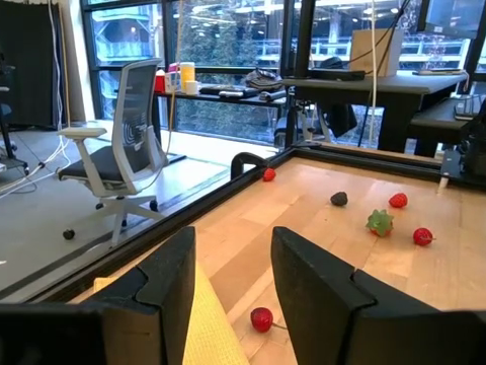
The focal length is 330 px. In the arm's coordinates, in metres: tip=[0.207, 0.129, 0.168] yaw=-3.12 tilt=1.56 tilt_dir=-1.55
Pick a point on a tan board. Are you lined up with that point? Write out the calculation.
Tan board: pixel (463, 273)
Going straight down, the gripper lands: below the image
Error right in the image ≈ 0.305 m
Error up in the image ≈ 0.235 m
Image right, in the arm's axes = (cos(yaw), sin(yaw)) = (cos(-3.12), sin(-3.12)) = (-1.000, -0.022)
Image up, in the arm's axes = (-sin(yaw), cos(yaw)) = (0.022, -1.000)
Move = error right · image right + error up · image up = 0.305 · (-1.000, -0.022) + 0.235 · (0.022, -1.000) = (-0.300, -0.242) m
Goal = tip + move = (0.207, 0.129) + (-0.300, -0.242) = (-0.093, -0.113) m
Length of the move = √((-0.300)² + (-0.242)²) = 0.385 m
Lined up (within 0.02 m)? 0.385 ≥ 0.02, so no
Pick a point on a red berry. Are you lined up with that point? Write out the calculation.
Red berry: pixel (260, 313)
Going straight down, the gripper lands: below the image
Error right in the image ≈ 0.045 m
Error up in the image ≈ 0.157 m
Image right, in the arm's axes = (cos(yaw), sin(yaw)) = (cos(-3.12), sin(-3.12)) = (-1.000, -0.022)
Image up, in the arm's axes = (-sin(yaw), cos(yaw)) = (0.022, -1.000)
Move = error right · image right + error up · image up = 0.045 · (-1.000, -0.022) + 0.157 · (0.022, -1.000) = (-0.042, -0.158) m
Goal = tip + move = (0.207, 0.129) + (-0.042, -0.158) = (0.165, -0.029) m
Length of the move = √((-0.042)² + (-0.158)²) = 0.163 m
Lined up (within 0.02 m)? 0.163 ≥ 0.02, so no
